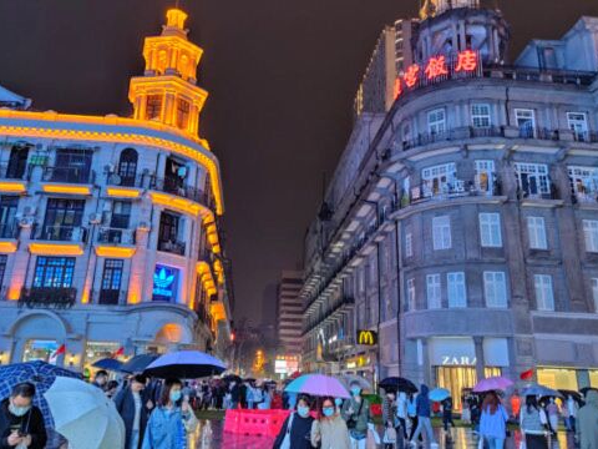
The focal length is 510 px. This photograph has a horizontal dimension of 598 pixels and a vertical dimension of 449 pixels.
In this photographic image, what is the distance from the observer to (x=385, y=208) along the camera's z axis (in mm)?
38268

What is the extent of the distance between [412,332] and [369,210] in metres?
15.1

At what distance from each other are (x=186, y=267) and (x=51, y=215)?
9401 mm

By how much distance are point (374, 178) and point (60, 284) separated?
22.4 meters

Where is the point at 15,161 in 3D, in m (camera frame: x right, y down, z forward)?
(-18.97, -4.21, 33.74)

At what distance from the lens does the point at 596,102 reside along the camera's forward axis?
110ft

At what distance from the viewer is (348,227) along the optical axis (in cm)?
4875

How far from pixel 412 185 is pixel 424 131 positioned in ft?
12.0

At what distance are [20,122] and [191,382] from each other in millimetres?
20679

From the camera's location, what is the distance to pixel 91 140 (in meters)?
34.5

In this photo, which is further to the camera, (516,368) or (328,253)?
(328,253)

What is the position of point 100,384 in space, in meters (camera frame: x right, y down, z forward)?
(-5.31, 4.28, 13.50)

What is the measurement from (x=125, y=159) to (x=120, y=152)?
0.55 m

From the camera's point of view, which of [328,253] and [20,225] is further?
[328,253]

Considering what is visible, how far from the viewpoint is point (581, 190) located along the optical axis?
3204 centimetres

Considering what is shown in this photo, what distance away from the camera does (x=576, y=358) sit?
28.7 m

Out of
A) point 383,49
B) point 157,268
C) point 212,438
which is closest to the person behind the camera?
point 212,438

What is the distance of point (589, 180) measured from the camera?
3254cm

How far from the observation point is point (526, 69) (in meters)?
34.5

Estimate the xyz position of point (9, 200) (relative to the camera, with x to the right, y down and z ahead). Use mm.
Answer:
(-19060, -1598, 33173)

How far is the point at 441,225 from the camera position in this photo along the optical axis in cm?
3117

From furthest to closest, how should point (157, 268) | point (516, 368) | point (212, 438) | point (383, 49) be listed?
point (383, 49) > point (157, 268) > point (516, 368) > point (212, 438)

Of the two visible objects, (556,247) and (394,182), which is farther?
(394,182)
